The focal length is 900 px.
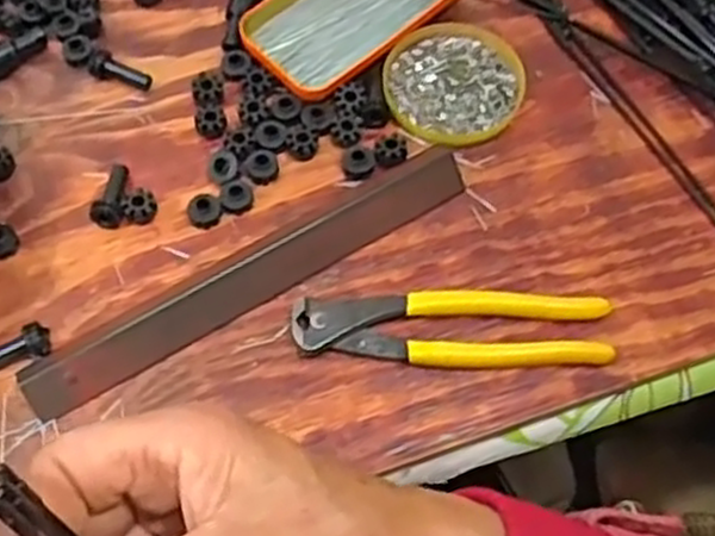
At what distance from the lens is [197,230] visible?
507 millimetres

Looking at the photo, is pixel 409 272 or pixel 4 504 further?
pixel 409 272

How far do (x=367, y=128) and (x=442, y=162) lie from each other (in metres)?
0.05

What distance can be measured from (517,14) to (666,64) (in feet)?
0.32

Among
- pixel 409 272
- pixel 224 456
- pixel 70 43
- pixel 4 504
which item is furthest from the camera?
pixel 70 43

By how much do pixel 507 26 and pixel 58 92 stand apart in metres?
0.28

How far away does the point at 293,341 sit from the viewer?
18.73 inches

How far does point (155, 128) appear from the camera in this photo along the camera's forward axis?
54.4cm

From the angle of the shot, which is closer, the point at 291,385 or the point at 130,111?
the point at 291,385

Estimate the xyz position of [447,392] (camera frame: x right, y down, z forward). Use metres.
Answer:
(0.047, 0.065, 0.470)

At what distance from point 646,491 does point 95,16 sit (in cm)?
90.9

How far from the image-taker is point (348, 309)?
47.6cm

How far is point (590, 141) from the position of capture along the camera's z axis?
541 mm

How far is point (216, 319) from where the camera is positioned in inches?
18.99

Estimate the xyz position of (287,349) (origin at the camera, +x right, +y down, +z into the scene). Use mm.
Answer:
(-37, 43, 476)

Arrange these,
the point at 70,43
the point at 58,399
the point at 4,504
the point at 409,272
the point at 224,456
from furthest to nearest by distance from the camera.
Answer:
the point at 70,43
the point at 409,272
the point at 58,399
the point at 224,456
the point at 4,504

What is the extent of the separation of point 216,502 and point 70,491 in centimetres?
4.2

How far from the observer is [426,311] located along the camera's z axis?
48.0cm

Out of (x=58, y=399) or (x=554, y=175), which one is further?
(x=554, y=175)

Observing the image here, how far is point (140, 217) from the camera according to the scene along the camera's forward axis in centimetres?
50.3

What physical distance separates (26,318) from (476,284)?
0.810 ft

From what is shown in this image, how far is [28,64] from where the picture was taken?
21.99 inches

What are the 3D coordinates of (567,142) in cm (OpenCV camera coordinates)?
(12.5, -7.5, 54.2)
